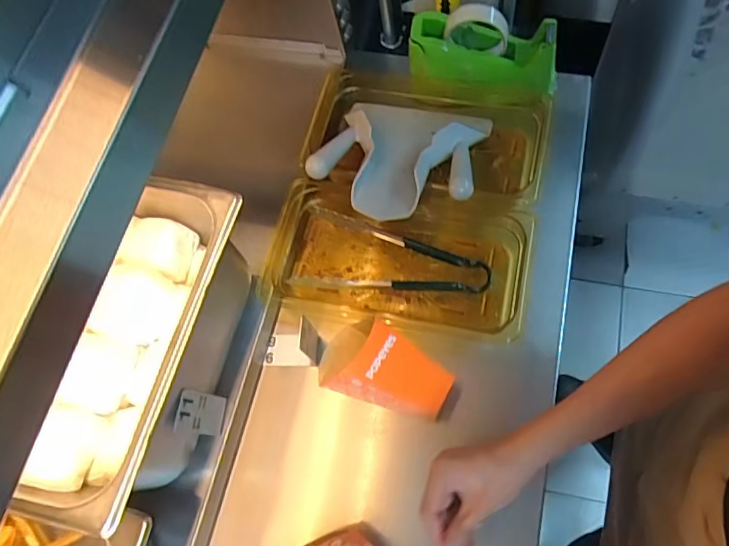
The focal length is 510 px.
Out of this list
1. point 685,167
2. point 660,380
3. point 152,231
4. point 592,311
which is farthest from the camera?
point 592,311

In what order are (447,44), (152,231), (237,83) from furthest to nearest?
(237,83) → (447,44) → (152,231)

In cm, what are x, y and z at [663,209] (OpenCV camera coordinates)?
(69.7, -14.8, 112.3)

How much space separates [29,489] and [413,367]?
1.203 feet

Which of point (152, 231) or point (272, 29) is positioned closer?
point (152, 231)

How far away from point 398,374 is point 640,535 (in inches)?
11.91

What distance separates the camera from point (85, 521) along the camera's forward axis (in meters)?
0.43

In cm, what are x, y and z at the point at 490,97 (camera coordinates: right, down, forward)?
(17.5, -24.2, 69.1)

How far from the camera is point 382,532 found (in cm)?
58.8

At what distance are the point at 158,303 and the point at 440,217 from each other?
0.34m

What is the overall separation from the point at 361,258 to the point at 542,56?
35.5 centimetres

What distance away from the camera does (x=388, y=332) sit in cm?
58.7

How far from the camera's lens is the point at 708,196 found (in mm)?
1078

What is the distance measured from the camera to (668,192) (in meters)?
1.09

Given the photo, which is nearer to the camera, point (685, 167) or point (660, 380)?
point (660, 380)

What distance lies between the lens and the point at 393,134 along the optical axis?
691mm

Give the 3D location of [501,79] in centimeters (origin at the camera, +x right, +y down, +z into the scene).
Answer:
(18.8, -26.4, 68.3)

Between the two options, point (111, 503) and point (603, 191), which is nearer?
point (111, 503)

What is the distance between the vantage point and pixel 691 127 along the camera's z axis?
0.98m

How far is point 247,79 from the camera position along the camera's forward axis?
867 millimetres

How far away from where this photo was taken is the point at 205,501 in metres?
0.64

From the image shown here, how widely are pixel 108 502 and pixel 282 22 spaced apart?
67.1cm

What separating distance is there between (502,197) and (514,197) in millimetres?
15
